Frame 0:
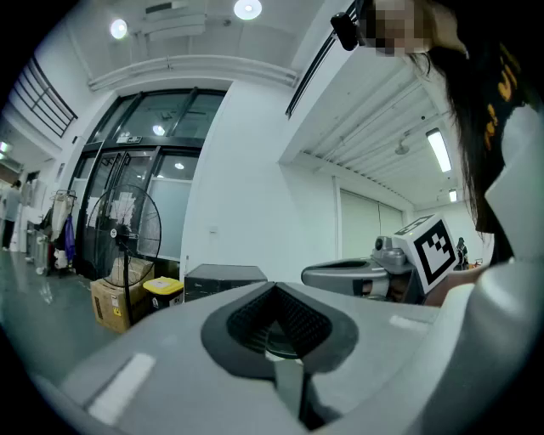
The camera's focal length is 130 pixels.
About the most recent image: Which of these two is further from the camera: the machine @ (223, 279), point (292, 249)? Point (292, 249).
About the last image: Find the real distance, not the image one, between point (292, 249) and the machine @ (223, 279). 114 centimeters.
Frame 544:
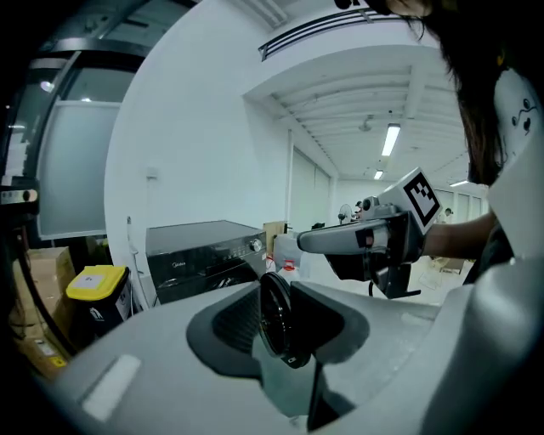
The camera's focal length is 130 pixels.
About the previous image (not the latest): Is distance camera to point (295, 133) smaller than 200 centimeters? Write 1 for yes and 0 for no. 1
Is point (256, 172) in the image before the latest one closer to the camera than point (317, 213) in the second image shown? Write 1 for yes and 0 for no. 1
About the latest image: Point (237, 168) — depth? 136 centimeters.
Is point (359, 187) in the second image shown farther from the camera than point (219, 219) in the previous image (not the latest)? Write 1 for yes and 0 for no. 1
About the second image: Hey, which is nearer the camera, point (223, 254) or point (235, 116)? Point (223, 254).
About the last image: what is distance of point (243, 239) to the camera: 61 centimeters.
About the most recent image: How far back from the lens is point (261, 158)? 162 centimeters.
